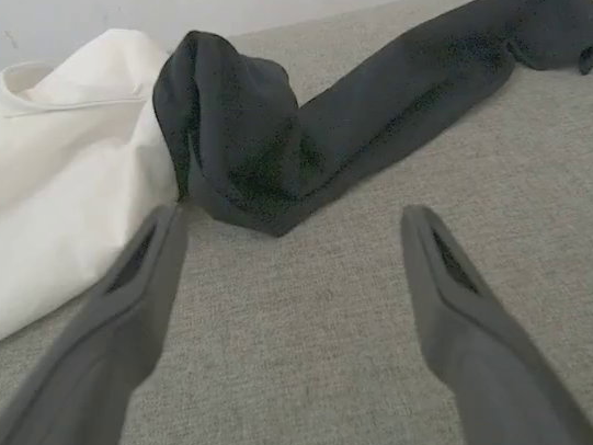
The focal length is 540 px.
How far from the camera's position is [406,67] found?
0.885ft

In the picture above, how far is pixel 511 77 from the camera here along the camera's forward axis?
0.982 feet

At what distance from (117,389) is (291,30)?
1.229 ft

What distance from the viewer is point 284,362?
0.194 metres

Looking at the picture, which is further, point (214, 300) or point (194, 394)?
point (214, 300)

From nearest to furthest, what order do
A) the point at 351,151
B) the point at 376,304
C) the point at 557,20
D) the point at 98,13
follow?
the point at 376,304 < the point at 351,151 < the point at 557,20 < the point at 98,13

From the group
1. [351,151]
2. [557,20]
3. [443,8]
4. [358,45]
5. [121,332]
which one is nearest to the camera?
[121,332]

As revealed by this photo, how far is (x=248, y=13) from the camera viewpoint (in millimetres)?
562

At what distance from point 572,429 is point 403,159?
199mm

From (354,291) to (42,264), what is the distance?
0.124 m

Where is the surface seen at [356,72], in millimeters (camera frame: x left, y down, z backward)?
(-30, -76, -268)

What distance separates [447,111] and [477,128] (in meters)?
0.017

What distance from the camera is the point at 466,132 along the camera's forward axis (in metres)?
0.267

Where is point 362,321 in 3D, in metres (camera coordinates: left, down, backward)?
(-0.023, 0.035, -0.200)

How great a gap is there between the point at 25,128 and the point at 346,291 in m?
0.175

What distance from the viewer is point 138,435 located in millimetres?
186

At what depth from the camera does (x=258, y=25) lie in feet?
1.880

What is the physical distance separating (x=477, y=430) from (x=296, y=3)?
1.809 ft

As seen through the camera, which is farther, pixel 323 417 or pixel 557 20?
pixel 557 20

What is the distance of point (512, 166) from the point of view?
0.245 meters

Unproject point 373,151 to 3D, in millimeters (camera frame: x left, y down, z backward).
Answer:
(-36, -34, -256)

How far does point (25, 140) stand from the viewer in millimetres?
254
